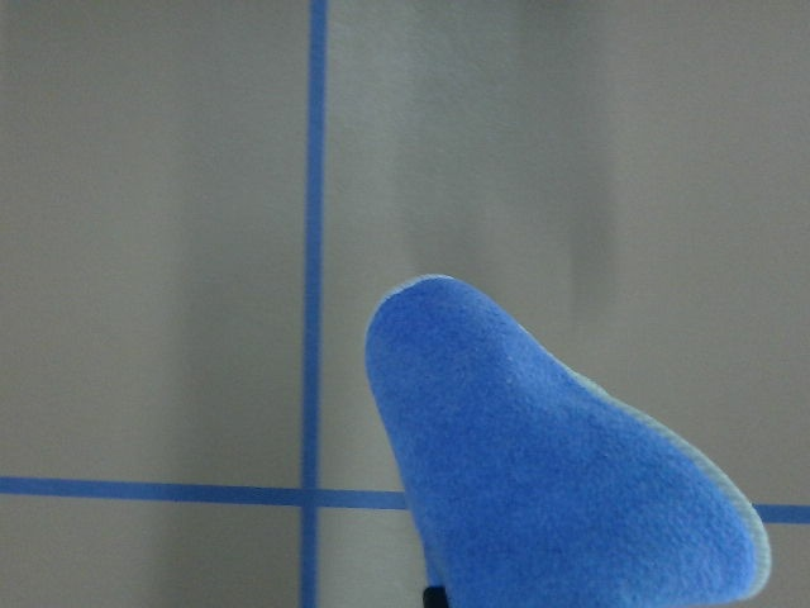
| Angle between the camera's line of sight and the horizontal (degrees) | 86 |
